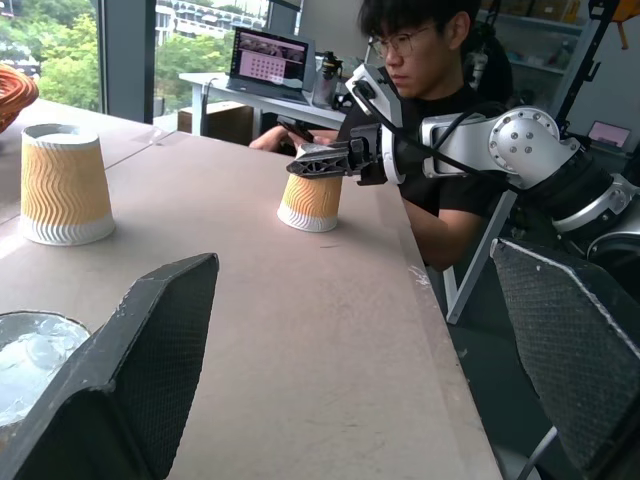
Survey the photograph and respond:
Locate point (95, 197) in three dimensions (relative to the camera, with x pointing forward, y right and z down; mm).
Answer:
(313, -181, -35)

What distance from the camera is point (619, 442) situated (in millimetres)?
61

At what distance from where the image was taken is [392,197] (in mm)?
590

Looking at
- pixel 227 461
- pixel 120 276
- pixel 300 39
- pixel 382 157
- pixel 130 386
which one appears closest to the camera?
pixel 130 386

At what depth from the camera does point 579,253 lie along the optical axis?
0.344m

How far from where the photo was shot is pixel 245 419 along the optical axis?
20.5 centimetres

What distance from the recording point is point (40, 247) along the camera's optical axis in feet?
0.990

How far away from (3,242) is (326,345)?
10.23 inches

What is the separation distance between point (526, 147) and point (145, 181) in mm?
390

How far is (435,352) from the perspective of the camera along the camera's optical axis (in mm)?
289

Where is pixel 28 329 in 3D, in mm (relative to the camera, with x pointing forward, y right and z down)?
(129, -97, 29)

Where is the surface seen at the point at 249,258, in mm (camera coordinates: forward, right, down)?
(347, -63, 15)

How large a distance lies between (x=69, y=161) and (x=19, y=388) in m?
0.223

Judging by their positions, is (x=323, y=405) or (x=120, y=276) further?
(x=120, y=276)

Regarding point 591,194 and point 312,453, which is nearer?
point 312,453

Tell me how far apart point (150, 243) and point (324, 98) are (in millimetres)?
1249

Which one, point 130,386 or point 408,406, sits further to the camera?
point 408,406

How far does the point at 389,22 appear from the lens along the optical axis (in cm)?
69.5

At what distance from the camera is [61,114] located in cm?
58.9

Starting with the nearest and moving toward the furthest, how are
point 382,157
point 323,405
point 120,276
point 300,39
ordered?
point 323,405 → point 120,276 → point 382,157 → point 300,39

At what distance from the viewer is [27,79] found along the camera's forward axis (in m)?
0.438

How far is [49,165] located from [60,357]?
8.43 inches

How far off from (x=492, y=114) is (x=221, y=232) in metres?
0.267
